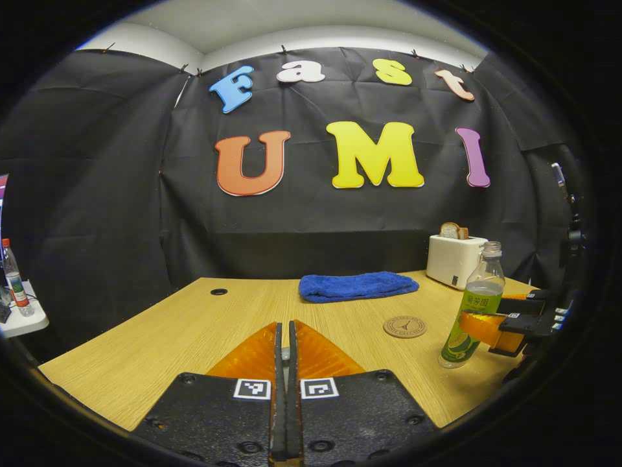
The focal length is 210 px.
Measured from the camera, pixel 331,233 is 681mm away.
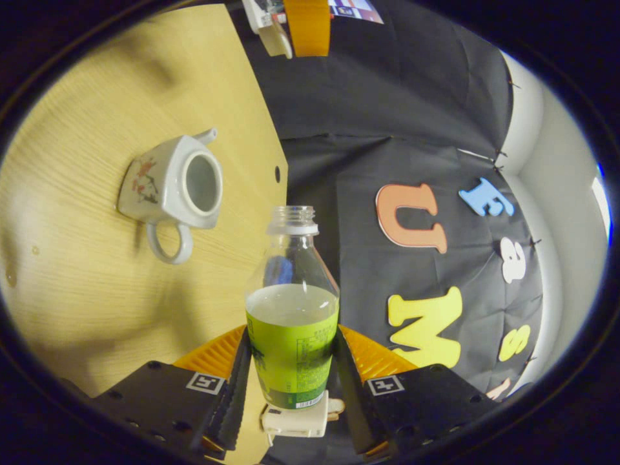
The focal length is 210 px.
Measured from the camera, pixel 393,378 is 61mm away.
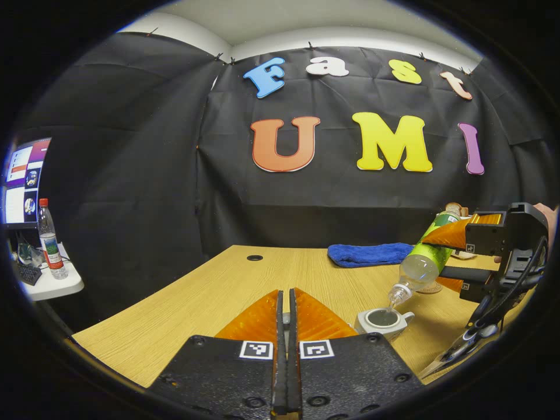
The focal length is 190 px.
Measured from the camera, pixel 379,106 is 613mm away.
